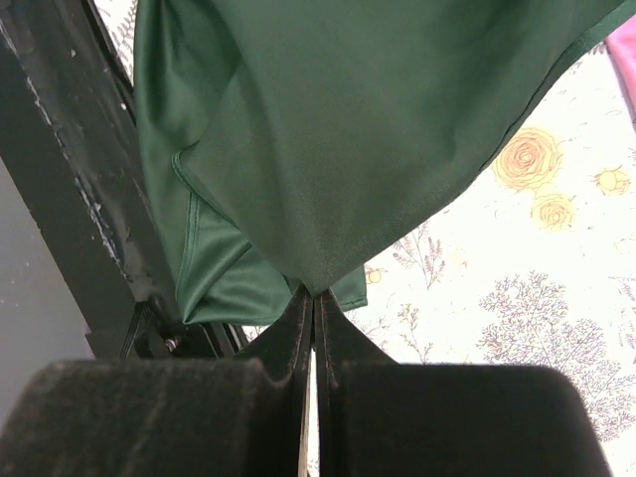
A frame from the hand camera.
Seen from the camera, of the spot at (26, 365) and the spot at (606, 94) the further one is the spot at (26, 365).
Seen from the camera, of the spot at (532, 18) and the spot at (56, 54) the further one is the spot at (56, 54).
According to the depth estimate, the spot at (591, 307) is 270mm from the camera.
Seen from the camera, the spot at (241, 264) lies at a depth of 300mm.
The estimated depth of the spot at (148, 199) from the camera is 292mm.
